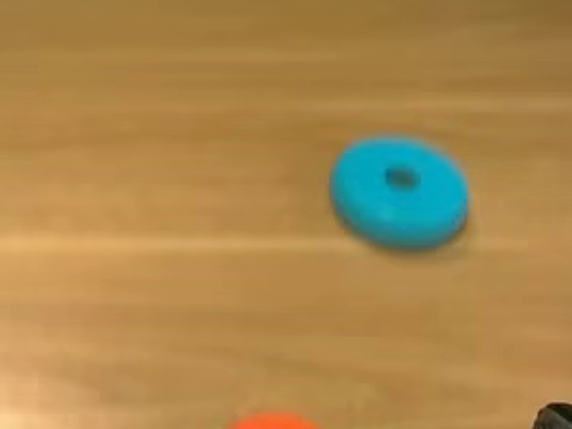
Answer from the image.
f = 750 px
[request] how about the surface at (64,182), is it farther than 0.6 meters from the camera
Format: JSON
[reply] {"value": false}
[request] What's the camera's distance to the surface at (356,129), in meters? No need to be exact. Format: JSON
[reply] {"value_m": 0.41}
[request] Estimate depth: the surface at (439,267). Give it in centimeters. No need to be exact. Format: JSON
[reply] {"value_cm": 34}
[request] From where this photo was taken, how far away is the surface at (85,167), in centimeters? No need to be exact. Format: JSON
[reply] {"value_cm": 36}
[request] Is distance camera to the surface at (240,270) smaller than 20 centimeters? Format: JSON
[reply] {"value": false}
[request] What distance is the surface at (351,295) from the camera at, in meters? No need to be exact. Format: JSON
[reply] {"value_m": 0.32}
